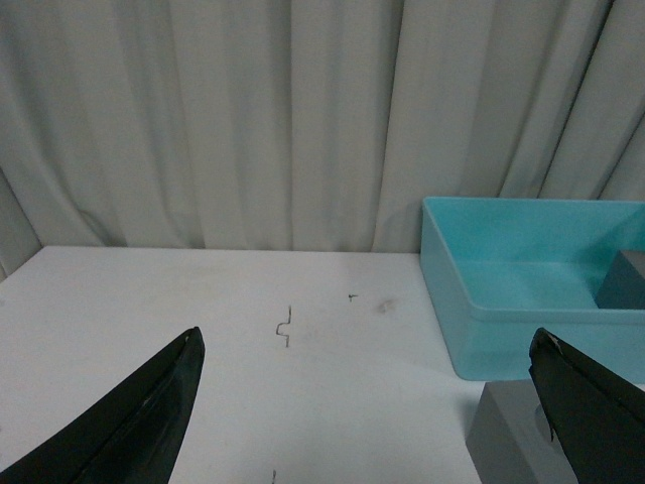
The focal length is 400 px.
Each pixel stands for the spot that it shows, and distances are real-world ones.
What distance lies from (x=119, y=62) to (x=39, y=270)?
320mm

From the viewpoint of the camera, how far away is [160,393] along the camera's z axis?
0.257ft

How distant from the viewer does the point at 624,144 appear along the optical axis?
516 mm

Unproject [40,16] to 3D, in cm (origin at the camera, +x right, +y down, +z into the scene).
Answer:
(-30.7, -25.2, 43.6)

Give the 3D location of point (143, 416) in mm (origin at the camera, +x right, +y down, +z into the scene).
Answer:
(-33, 31, 73)

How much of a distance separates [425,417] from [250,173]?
35.7cm

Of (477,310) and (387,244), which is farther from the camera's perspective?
(387,244)

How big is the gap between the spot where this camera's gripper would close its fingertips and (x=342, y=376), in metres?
0.331

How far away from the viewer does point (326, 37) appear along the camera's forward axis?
43.0 cm

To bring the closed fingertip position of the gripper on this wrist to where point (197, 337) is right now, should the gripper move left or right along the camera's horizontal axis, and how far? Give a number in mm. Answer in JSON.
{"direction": "left", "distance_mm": 39}

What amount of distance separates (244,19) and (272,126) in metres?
0.119

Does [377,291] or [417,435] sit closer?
[417,435]

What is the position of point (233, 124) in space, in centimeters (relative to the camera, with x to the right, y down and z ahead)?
(-10.8, -15.1, 49.1)

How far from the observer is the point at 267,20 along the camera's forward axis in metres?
0.435

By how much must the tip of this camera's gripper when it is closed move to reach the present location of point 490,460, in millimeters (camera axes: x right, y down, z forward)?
(120, 141, 203)

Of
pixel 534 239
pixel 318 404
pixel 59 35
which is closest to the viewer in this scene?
pixel 318 404

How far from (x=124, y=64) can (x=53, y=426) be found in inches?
15.04

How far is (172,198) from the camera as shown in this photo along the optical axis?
567 millimetres

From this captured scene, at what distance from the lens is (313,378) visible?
410 mm

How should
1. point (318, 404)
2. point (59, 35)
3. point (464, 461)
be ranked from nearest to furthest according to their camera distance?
point (464, 461), point (318, 404), point (59, 35)

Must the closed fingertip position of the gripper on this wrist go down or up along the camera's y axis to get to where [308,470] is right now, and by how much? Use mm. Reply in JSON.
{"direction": "down", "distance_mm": 162}

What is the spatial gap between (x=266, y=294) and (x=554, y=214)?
0.407m

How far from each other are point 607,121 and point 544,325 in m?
0.301

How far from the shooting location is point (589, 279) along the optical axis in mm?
558

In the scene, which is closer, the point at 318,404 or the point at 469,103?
the point at 318,404

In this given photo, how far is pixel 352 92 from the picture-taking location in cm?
46.6

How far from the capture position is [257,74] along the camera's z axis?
18.23 inches
